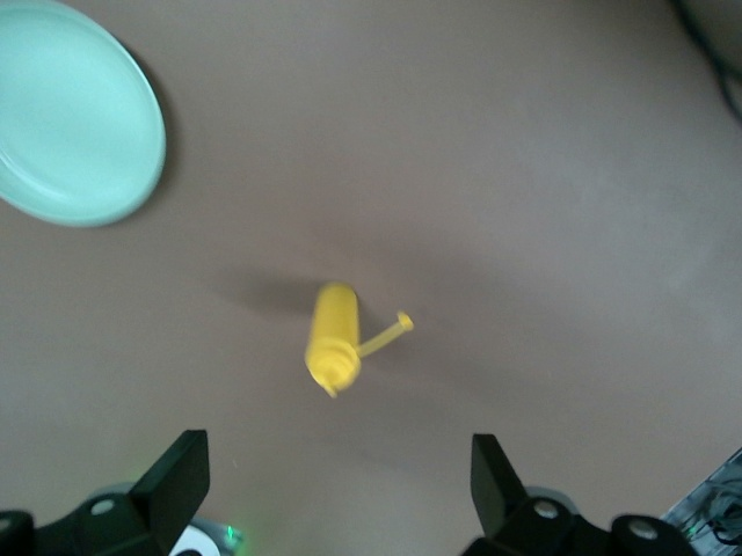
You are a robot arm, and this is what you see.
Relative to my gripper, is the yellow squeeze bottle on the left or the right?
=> Aligning the TCP with the yellow squeeze bottle requires a shift to the left.
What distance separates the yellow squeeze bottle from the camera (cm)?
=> The z-distance from the camera to the yellow squeeze bottle is 39.3 cm.
